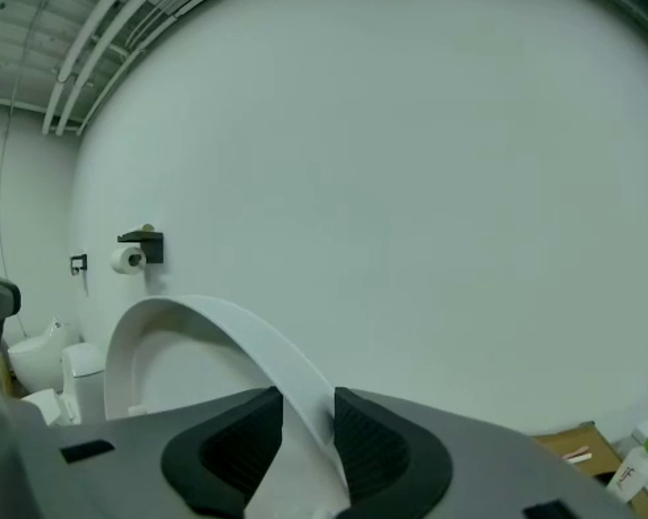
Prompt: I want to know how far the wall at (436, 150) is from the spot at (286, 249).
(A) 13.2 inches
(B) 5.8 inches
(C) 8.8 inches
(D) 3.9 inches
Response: (A)

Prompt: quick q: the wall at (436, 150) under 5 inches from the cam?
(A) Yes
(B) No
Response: (B)

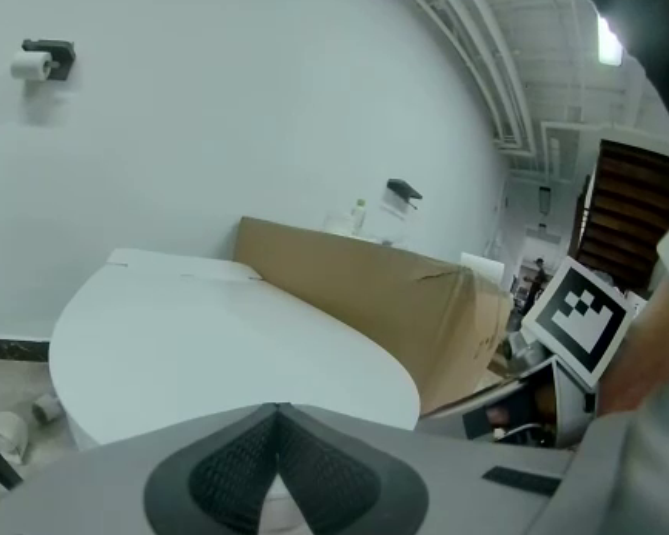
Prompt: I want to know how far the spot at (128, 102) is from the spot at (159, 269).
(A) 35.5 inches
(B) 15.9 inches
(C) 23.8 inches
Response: (C)

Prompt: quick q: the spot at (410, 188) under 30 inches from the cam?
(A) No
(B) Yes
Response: (A)

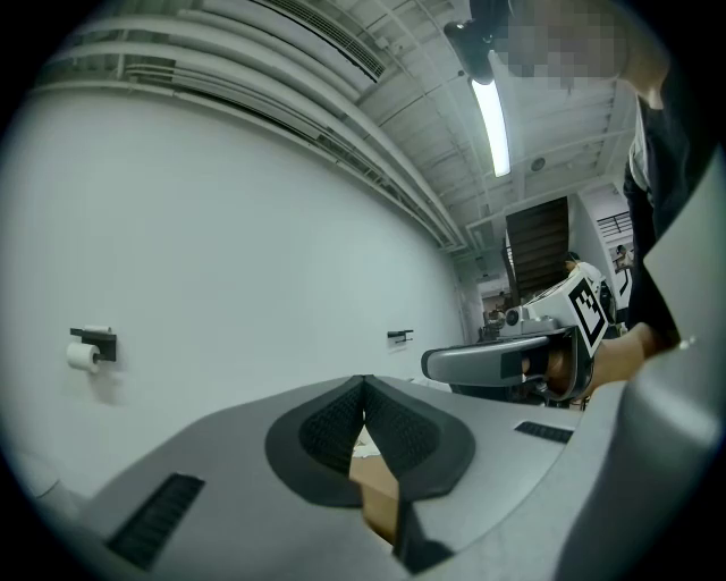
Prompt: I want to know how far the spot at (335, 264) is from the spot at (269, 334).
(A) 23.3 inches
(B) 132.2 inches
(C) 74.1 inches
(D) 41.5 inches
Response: (A)

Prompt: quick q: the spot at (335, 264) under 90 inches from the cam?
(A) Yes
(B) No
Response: (A)

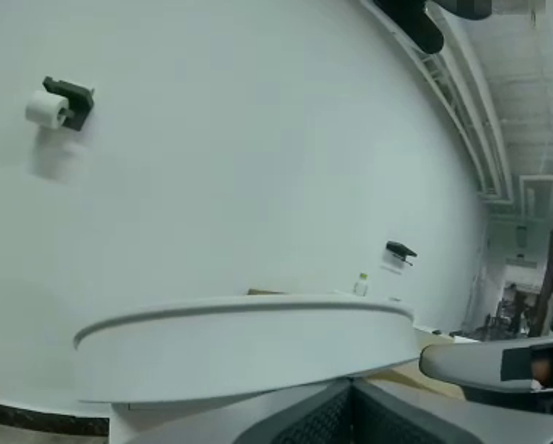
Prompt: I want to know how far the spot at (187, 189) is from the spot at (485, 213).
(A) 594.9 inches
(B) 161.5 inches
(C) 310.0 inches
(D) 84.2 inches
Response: (B)

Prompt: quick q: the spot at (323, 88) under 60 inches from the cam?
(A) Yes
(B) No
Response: (A)

